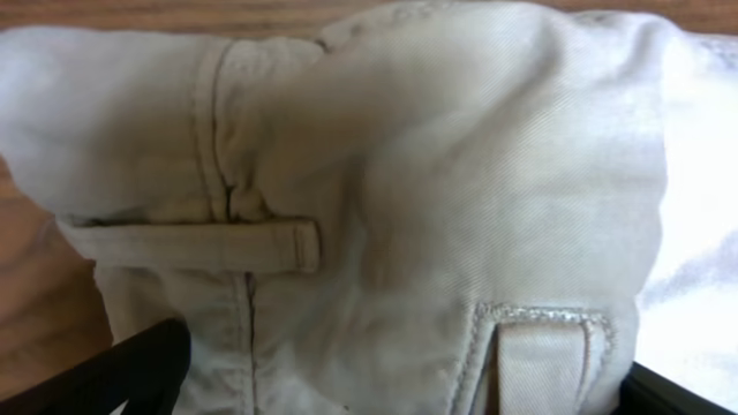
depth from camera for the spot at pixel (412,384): 2.8 inches
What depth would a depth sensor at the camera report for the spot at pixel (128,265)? 3.6 inches
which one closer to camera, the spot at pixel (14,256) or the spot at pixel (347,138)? the spot at pixel (347,138)
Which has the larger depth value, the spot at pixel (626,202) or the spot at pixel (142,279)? the spot at pixel (142,279)
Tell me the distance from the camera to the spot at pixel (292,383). 3.6 inches
